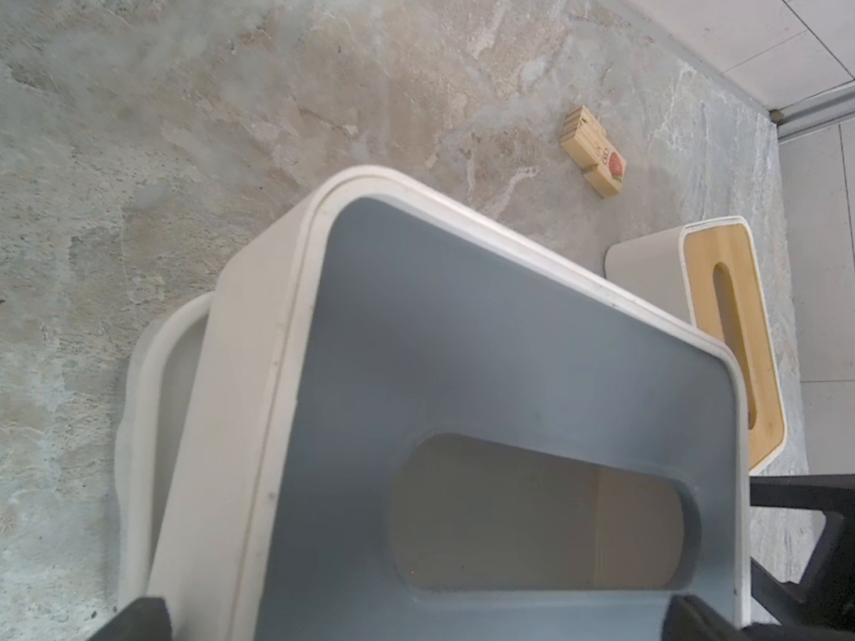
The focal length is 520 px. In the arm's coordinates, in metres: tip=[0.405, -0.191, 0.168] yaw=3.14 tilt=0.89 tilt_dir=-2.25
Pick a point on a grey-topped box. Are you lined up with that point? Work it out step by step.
Grey-topped box: at (503, 407)
Where the gripper would land if lowered straight down: (195, 507)
Offset right in the image ≈ 0.027 m
Offset up in the image ≈ 0.035 m
Image right, in the arm's axes = (cos(yaw), sin(yaw)) = (cos(3.14), sin(3.14)) = (-1.000, 0.002)
Image up, in the arm's axes = (-sin(yaw), cos(yaw)) = (-0.002, -1.000)
Move = offset right * image right + offset up * image up = 0.027 * (-1.000, 0.002) + 0.035 * (-0.002, -1.000) = (-0.027, -0.035) m
New position = tip + move = (0.405, -0.191) + (-0.027, -0.035) = (0.378, -0.226) m
Length of the move = sqrt((-0.027)^2 + (-0.035)^2) = 0.044 m
Lined up (within 0.02 m)? 0.044 >= 0.02, so no
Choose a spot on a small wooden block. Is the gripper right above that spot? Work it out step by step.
Small wooden block: at (593, 149)
Where the gripper would land if lowered straight down: (195, 507)
Offset right in the image ≈ 0.255 m
Offset up in the image ≈ 0.212 m
Image right, in the arm's axes = (cos(yaw), sin(yaw)) = (cos(3.14), sin(3.14)) = (-1.000, 0.002)
Image up, in the arm's axes = (-sin(yaw), cos(yaw)) = (-0.002, -1.000)
Move = offset right * image right + offset up * image up = 0.255 * (-1.000, 0.002) + 0.212 * (-0.002, -1.000) = (-0.255, -0.211) m
New position = tip + move = (0.405, -0.191) + (-0.255, -0.211) = (0.150, -0.402) m
Length of the move = sqrt((-0.255)^2 + (-0.211)^2) = 0.331 m
Lined up (within 0.02 m)? 0.331 >= 0.02, so no
